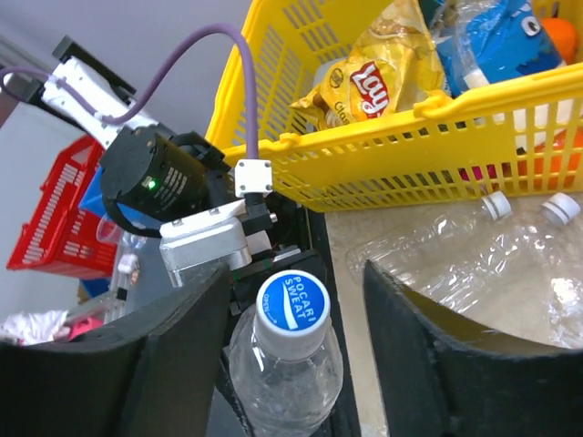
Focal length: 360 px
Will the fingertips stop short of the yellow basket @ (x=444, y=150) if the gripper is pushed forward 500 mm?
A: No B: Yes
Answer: A
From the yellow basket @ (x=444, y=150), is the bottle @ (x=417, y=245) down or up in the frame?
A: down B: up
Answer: A
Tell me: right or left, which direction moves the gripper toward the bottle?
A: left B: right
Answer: B
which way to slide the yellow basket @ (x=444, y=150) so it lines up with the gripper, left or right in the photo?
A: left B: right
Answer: A
